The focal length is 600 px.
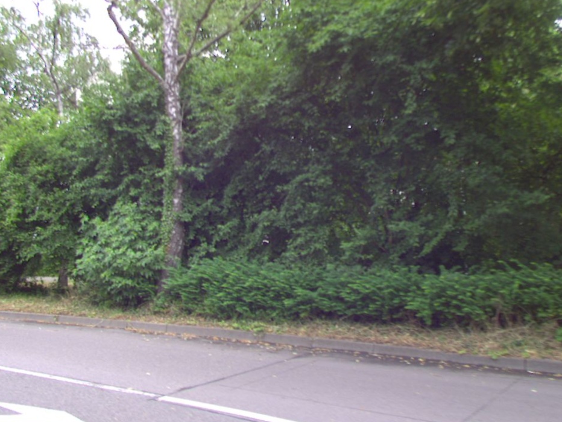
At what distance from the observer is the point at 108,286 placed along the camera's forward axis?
1196 cm

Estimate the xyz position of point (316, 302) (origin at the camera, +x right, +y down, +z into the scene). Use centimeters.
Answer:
(56, 141, 958)

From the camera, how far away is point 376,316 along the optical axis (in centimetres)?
920

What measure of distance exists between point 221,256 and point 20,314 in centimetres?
486

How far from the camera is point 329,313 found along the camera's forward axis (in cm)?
946

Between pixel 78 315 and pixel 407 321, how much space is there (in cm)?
677

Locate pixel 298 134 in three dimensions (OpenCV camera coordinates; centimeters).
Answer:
(29, -131, 1083)

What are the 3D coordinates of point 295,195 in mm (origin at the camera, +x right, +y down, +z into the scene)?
(285, -314, 12658)

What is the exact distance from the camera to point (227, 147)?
11.3 metres

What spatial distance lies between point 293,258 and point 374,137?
2470 millimetres

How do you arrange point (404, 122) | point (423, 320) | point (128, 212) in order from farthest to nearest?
1. point (128, 212)
2. point (404, 122)
3. point (423, 320)

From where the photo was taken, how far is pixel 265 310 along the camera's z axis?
1009cm

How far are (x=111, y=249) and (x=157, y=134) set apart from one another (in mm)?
2424

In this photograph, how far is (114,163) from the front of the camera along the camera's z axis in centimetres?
1245

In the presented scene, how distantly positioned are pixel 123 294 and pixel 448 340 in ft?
20.6

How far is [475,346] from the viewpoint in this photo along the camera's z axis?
8089 mm

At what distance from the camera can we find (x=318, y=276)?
396 inches

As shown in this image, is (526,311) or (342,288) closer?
(526,311)

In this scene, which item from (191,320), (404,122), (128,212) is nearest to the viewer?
(404,122)

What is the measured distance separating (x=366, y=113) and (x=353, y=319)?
3.77 metres

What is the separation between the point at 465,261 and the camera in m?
10.2

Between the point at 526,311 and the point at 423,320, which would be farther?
the point at 423,320

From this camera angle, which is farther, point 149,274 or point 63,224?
point 63,224
